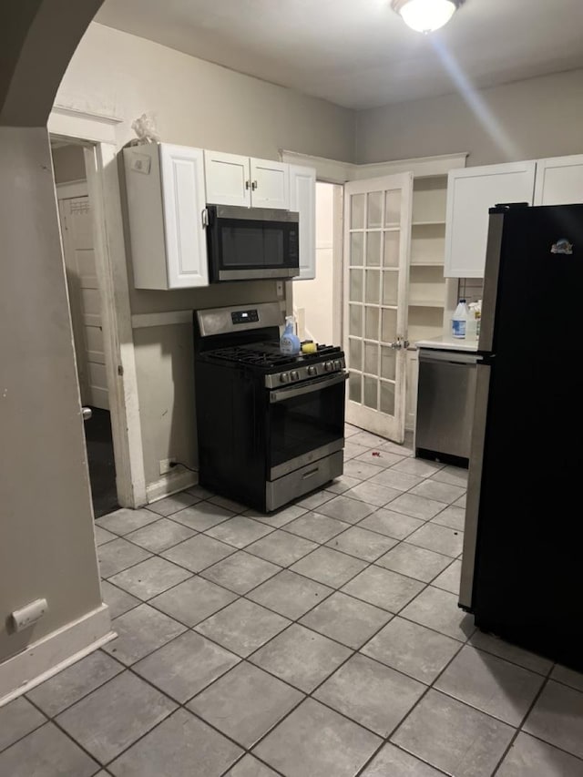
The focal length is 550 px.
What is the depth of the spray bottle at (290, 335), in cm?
325.6
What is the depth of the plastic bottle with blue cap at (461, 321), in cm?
391.6
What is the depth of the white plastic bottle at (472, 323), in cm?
391.6
